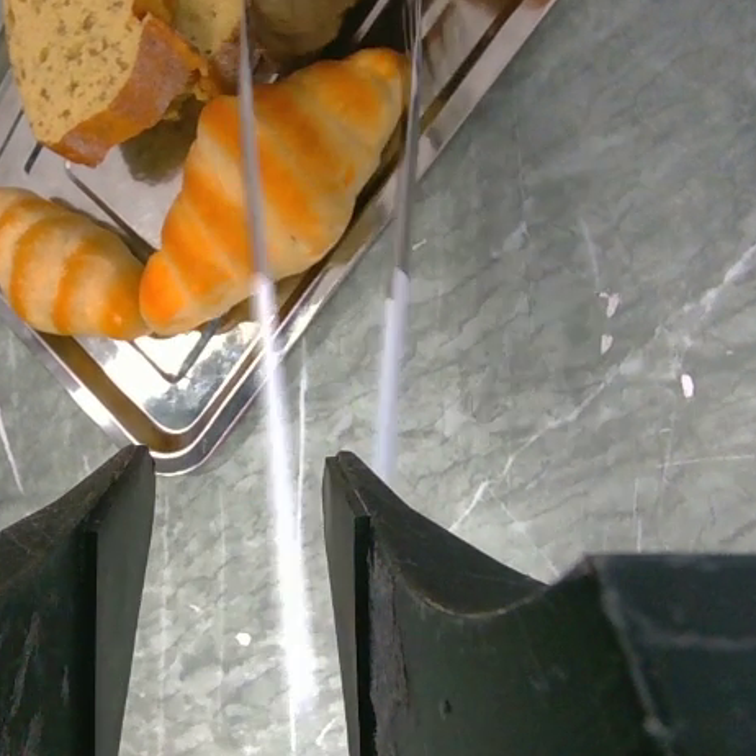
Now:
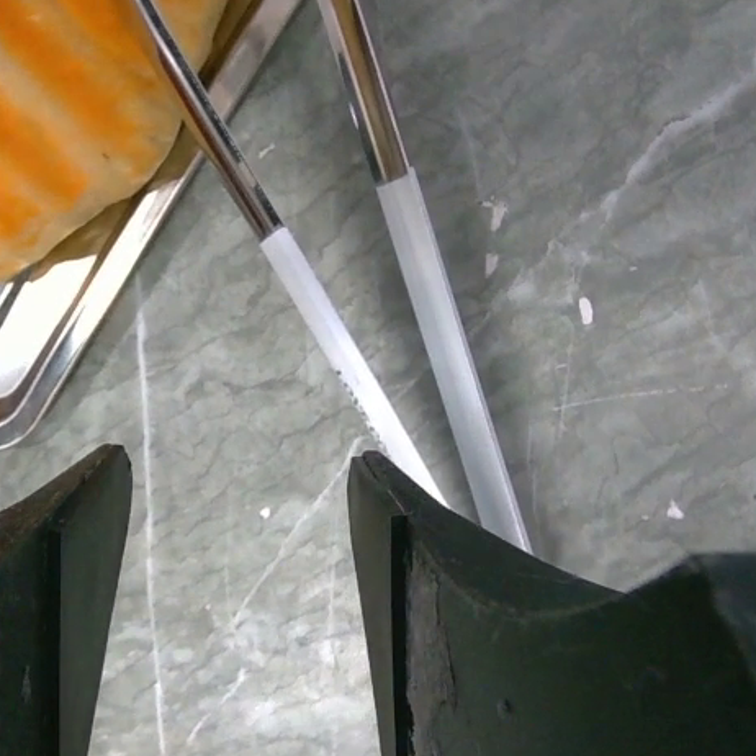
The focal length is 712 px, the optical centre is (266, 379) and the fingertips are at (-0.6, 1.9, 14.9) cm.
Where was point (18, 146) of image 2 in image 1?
[224, 225]
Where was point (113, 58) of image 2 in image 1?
[309, 165]
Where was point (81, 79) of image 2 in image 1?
[283, 178]
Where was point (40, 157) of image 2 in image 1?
[239, 235]
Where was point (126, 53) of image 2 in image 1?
[319, 162]
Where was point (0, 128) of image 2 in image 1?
[212, 210]
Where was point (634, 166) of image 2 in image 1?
[730, 269]
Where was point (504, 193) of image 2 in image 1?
[619, 287]
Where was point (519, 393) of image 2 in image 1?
[627, 451]
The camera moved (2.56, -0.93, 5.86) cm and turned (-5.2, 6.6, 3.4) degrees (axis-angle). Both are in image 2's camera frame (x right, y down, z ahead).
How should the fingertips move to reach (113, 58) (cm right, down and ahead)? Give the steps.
In image 1: (309, 165)
Lens distortion: small
Corrected for the turn = (309, 165) rotated by (5.2, -6.6, -3.4) degrees = (212, 92)
Shift in x = 212 − 113 = 99 px
Pixels from centre = 212 − 266 = -54 px
Depth = (focal length × move right − pixels from centre × move ahead) / shift = (712 × 2.56 − (-54) × 5.86) / 99 = (1822.72 − (-316.44)) / 99 = 2139.16 / 99 = 21.6 cm
Right of the camera = (x − centre x) × depth / focal length = (113 − 266) × 21.6 / 712 = -4.6 cm
Down from the camera = (y − centre y) × depth / focal length = (58 − 379) × 21.6 / 712 = -9.7 cm
Offset = (right, down, depth) − fingertips = (-4.6, -9.7, 21.6) − (-0.6, 1.9, 14.9) = (-4.0, -11.6, 6.7) cm
Would closing now pinch that exact spot? no
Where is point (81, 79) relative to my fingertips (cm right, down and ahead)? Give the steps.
In image 1: (283, 178)
Lens distortion: small
Corrected for the turn = (283, 178) rotated by (5.2, -6.6, -3.4) degrees = (186, 107)
Shift in x = 186 − 81 = 105 px
Pixels from centre = 186 − 266 = -80 px
Depth = (focal length × move right − pixels from centre × move ahead) / shift = (712 × 2.56 − (-80) × 5.86) / 105 = (1822.72 − (-468.8)) / 105 = 2291.52 / 105 = 21.8 cm
Right of the camera = (x − centre x) × depth / focal length = (81 − 266) × 21.8 / 712 = -5.7 cm
Down from the camera = (y − centre y) × depth / focal length = (79 − 379) × 21.8 / 712 = -9.2 cm
Offset = (right, down, depth) − fingertips = (-5.7, -9.2, 21.8) − (-0.6, 1.9, 14.9) = (-5.1, -11.1, 6.9) cm
Would closing now pinch that exact spot? no
